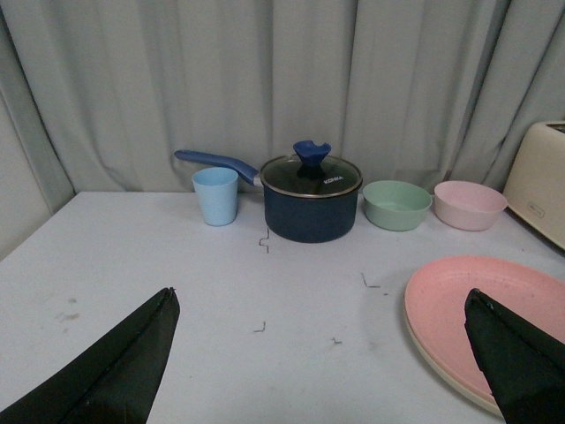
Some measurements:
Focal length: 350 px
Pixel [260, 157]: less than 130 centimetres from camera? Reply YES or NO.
YES

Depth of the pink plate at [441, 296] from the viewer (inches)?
17.5 inches

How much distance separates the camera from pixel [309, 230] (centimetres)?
55.6 centimetres

